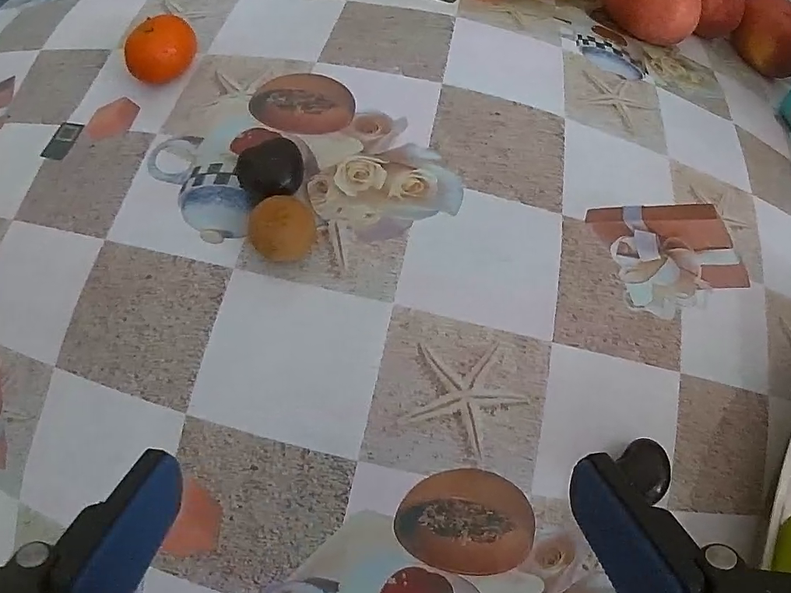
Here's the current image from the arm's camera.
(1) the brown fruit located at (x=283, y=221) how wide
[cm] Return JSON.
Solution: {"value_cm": 2.5}
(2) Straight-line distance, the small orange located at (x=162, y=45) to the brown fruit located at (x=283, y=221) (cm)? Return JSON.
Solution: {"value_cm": 12.8}
